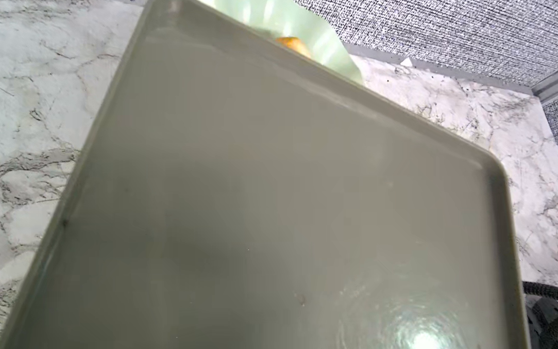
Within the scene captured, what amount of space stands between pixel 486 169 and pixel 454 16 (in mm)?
452

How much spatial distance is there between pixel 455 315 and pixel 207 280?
11.4cm

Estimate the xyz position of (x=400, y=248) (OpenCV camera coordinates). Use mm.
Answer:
(52, 31, 157)

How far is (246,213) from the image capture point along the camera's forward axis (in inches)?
5.00

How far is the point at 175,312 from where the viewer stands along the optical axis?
101 millimetres

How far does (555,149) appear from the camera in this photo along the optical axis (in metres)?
0.70

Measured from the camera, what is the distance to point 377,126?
173 mm

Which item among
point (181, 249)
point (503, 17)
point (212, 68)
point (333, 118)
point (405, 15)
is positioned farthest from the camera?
point (503, 17)

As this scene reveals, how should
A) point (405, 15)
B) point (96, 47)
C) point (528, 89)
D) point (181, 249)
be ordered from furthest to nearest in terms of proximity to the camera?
1. point (528, 89)
2. point (405, 15)
3. point (96, 47)
4. point (181, 249)

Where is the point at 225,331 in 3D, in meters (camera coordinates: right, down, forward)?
(-0.017, 0.047, 0.107)

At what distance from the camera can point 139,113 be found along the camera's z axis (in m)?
0.12

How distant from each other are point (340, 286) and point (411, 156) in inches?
3.00

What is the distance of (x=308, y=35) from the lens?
1.336ft

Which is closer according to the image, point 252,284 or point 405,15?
point 252,284

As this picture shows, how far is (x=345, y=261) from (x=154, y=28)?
116mm

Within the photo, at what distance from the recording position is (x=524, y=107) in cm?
70.7

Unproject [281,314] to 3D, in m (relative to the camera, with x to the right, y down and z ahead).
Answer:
(0.000, 0.046, 0.119)

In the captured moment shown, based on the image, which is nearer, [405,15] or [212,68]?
[212,68]

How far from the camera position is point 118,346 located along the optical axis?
90 mm

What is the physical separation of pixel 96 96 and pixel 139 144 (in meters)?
0.25

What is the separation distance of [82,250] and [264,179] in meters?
0.07

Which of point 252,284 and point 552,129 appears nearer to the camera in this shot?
point 252,284

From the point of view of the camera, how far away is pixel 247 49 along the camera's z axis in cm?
14.9
